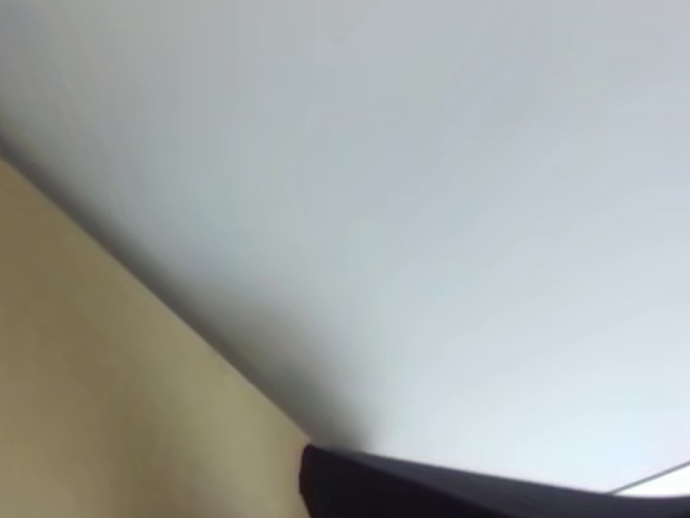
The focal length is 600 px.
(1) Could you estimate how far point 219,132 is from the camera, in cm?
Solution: about 62.3 cm
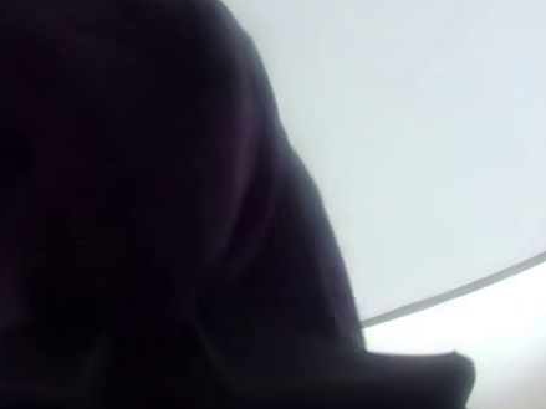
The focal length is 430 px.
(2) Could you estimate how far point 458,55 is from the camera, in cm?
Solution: about 44.3 cm
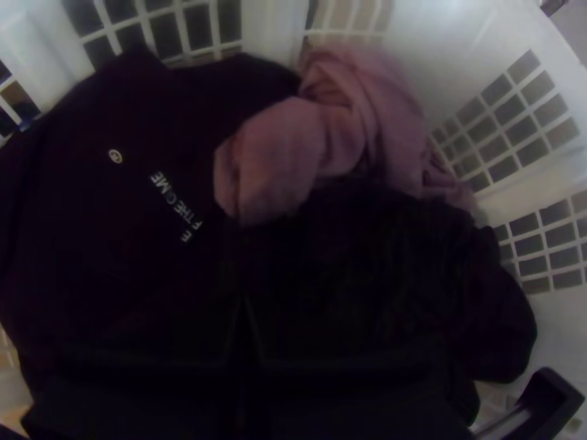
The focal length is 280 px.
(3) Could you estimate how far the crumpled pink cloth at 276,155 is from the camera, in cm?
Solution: about 16.3 cm
